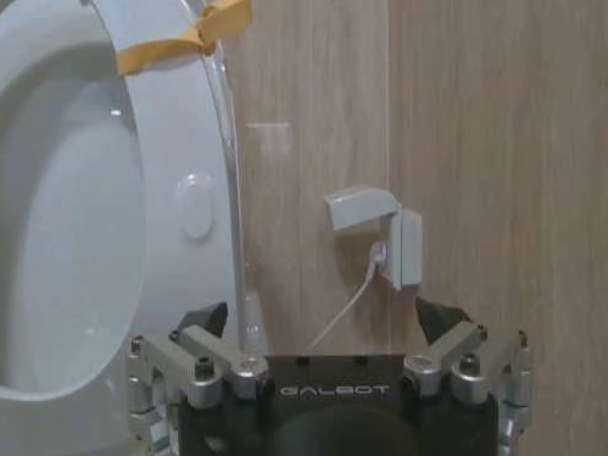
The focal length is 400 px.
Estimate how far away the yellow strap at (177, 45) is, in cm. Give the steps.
Physical size: about 13.1 cm
Edges: (123, 75), (250, 7)
Apparent size = sqrt((250 - 123)^2 + (75 - 7)^2) = 144 px
Distance = focal length * physical size / apparent size = 400 * 13.1 / 144 = 36.4 cm
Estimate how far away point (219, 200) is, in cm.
35.3
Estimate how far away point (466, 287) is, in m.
0.584
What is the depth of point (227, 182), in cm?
35.9
